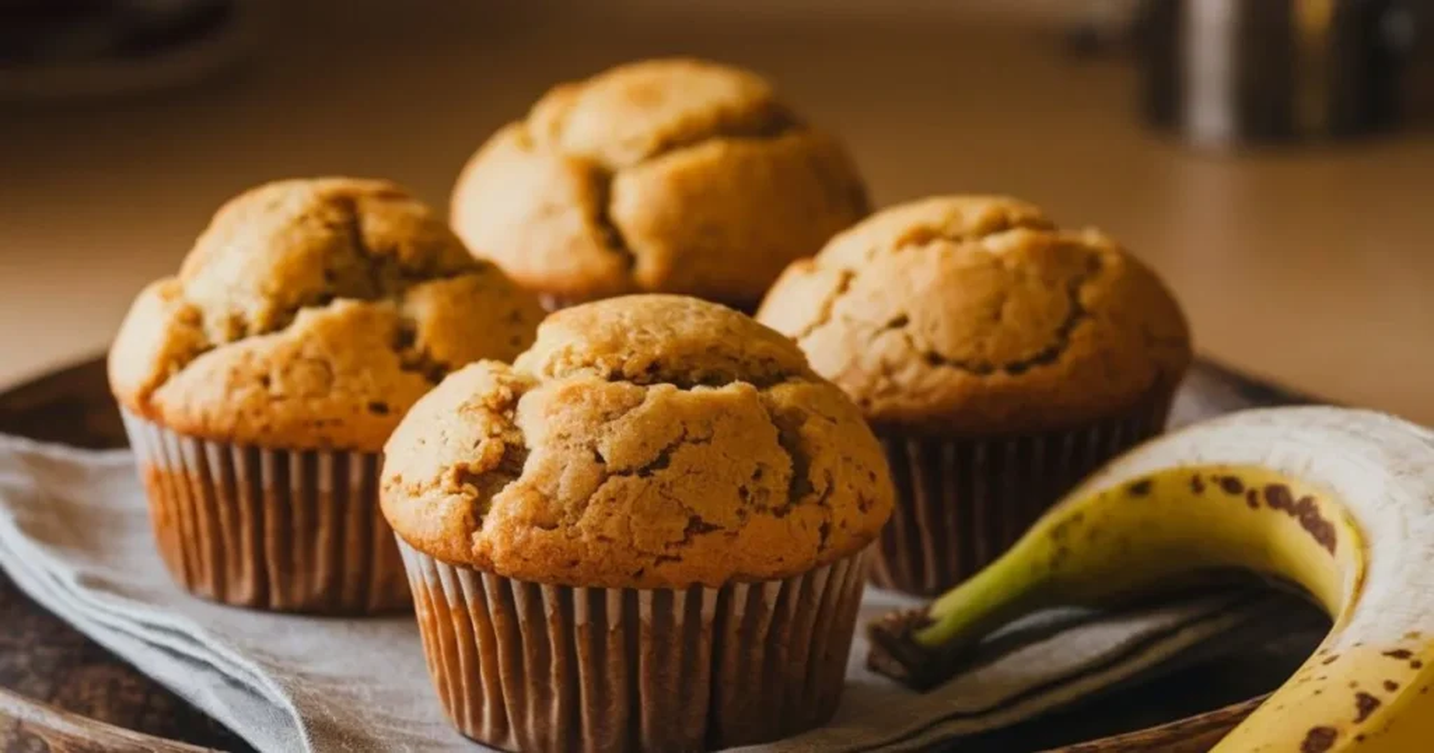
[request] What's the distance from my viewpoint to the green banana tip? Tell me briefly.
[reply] Roughly 50.7 cm from the viewpoint.
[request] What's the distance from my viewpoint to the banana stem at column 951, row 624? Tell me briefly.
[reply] Roughly 50.9 cm from the viewpoint.
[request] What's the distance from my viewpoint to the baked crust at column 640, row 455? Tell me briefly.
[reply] Roughly 47.2 cm from the viewpoint.
